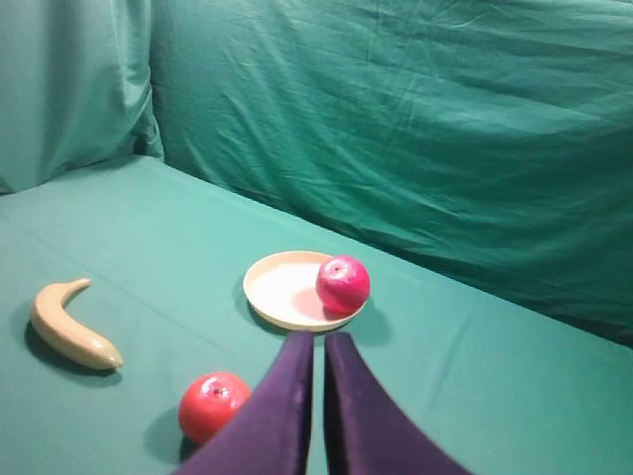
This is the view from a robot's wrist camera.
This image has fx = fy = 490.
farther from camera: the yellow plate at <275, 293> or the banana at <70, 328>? The yellow plate
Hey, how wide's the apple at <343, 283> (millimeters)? 76 millimeters
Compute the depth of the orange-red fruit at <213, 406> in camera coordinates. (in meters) 0.484 meters
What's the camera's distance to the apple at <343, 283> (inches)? 26.0 inches
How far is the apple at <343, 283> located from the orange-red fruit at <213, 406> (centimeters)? 24.7 centimeters
